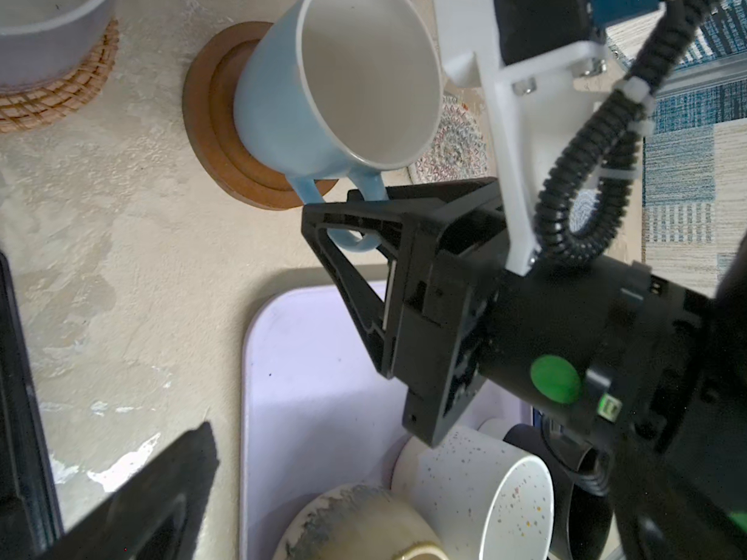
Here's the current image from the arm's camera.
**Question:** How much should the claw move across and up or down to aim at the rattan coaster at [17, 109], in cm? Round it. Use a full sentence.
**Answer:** The planar move that aligns the end effector with the rattan coaster at [17, 109] is 17 centimetres to the left and 5 centimetres up.

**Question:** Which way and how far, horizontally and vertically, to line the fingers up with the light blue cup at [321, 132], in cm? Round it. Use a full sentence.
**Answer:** The sideways and vertical offset from the gripper's axis to the light blue cup at [321, 132] is 3 centimetres to the left and 4 centimetres up.

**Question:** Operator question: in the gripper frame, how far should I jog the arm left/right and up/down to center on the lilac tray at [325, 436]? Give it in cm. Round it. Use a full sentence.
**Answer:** The in-plane displacement from the gripper axis to the lilac tray at [325, 436] amounts to 6 centimetres to the left and 16 centimetres down.

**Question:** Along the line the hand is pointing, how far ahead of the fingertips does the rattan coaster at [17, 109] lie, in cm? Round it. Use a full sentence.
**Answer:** In the gripper's forward direction, the gap from the tips to the rattan coaster at [17, 109] measures 12 centimetres.

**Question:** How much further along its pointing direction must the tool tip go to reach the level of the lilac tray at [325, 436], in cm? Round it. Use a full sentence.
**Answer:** The gripper's remaining advance to be level with the lilac tray at [325, 436] is 13 centimetres.

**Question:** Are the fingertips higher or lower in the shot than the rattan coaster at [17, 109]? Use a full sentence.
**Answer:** The fingertips are lower in the shot.

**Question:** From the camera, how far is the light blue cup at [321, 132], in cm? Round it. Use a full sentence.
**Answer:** The distance between the lens and the light blue cup at [321, 132] is 16 centimetres.

